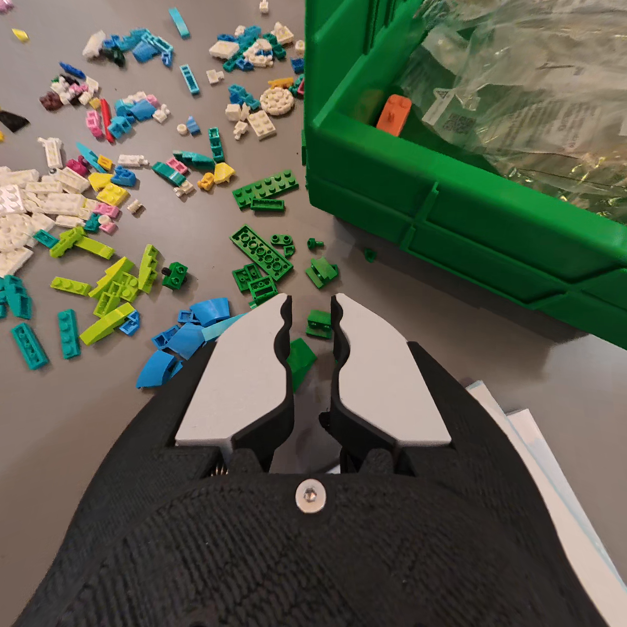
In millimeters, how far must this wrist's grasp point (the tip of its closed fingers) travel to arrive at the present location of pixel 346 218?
54

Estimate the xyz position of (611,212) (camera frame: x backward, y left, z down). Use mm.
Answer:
(-136, -154, -52)

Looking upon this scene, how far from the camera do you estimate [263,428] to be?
67 mm

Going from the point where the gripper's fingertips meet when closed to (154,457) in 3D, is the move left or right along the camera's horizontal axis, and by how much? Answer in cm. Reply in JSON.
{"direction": "left", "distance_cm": 3.6}

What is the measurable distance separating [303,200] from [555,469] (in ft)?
0.73

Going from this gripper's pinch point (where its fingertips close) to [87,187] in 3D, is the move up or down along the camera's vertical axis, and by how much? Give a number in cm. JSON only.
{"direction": "up", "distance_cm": 8.9}

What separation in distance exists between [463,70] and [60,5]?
402 mm

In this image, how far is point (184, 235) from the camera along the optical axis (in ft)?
0.62

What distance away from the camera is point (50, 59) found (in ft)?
0.80

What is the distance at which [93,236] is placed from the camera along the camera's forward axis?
0.625 ft

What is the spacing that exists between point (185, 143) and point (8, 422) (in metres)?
0.22

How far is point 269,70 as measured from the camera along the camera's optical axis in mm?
238

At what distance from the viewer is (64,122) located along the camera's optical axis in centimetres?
22.2

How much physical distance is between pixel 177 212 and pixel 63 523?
7.77 inches

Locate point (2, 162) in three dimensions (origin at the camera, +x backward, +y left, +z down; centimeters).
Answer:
(-21.0, 24.9, -12.1)

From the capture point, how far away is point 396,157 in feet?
0.36

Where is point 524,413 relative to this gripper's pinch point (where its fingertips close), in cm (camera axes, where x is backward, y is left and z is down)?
(-0.2, -11.8, 6.4)

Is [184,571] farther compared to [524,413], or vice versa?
[524,413]

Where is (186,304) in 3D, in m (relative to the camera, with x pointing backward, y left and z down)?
(-0.175, 0.084, -0.006)

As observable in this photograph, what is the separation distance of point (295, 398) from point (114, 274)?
14.2cm

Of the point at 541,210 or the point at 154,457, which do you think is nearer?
the point at 154,457

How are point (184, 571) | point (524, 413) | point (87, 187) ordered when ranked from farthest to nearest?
point (87, 187) > point (524, 413) > point (184, 571)

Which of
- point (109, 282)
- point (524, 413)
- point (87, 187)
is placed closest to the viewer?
point (524, 413)

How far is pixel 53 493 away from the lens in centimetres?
14.3

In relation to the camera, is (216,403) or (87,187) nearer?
(216,403)

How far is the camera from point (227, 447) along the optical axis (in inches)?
2.46
